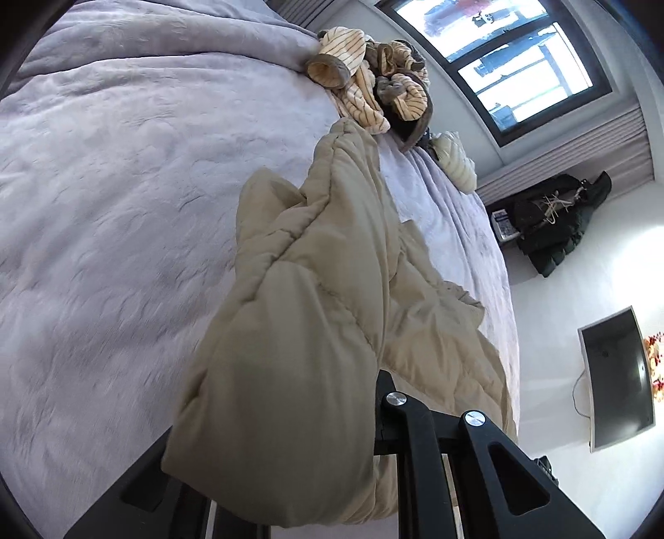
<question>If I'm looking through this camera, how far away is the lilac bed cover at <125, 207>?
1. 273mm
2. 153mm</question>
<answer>2</answer>
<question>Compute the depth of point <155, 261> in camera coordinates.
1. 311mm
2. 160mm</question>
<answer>2</answer>
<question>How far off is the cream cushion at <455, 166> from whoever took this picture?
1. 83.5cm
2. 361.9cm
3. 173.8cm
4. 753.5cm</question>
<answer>1</answer>
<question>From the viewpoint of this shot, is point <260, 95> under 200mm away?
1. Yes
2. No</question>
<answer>2</answer>
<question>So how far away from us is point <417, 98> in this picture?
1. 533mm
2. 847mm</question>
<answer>1</answer>
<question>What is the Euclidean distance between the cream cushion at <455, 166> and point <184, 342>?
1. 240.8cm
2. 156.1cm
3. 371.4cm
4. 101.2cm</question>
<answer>4</answer>
